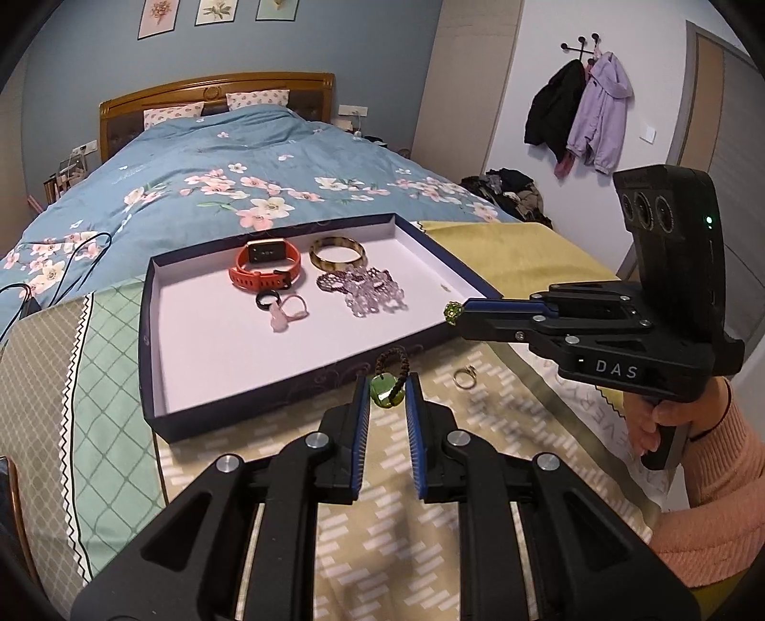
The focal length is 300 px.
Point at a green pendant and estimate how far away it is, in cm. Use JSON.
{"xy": [383, 382], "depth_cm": 12.2}
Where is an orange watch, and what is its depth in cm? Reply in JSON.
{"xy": [264, 251], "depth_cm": 28.0}
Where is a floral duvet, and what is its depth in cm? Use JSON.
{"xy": [190, 182], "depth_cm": 55.6}
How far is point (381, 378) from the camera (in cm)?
12.4
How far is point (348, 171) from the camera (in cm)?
93.8
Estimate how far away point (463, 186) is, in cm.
175.2
